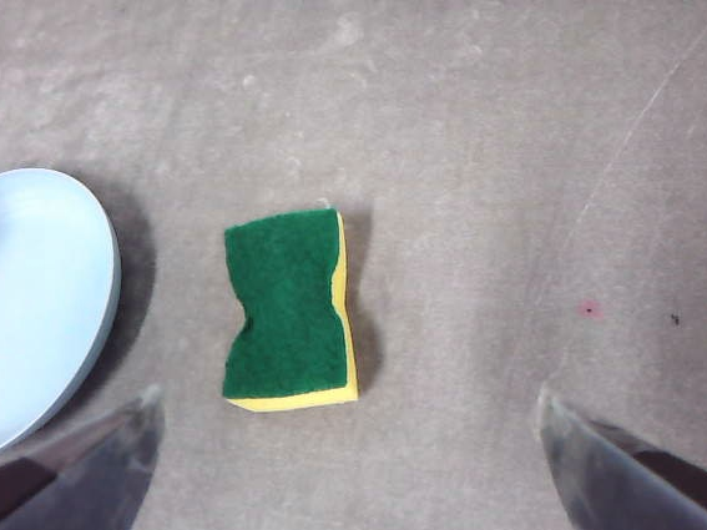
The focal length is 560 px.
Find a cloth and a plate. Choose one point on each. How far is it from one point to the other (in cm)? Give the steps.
Cloth: pixel (288, 311), depth ≈ 28.6 cm
Plate: pixel (20, 313), depth ≈ 37.4 cm
Offset in the image plane ≈ 18.7 cm
Depth offset = 37.4 − 28.6 = 8.8 cm
Distance = √(offset in the image plane² + depth offset²) = √(18.7² + 8.8²) = 20.7 cm
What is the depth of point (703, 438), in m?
0.245
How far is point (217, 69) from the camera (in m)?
0.407
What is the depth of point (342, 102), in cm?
36.4
